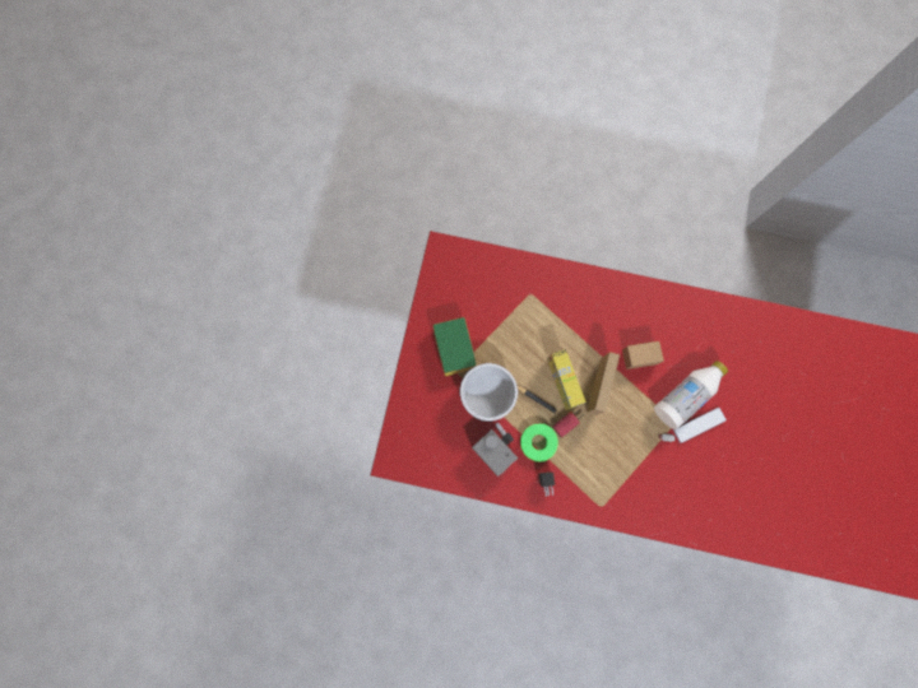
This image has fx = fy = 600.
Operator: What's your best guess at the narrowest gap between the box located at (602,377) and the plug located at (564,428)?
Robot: Roughly 0.009m
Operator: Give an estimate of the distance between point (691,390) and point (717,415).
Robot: Roughly 0.093m
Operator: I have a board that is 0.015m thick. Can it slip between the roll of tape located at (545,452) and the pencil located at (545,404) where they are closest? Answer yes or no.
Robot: Yes
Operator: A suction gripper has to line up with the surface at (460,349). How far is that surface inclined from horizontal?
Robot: Roughly 0°
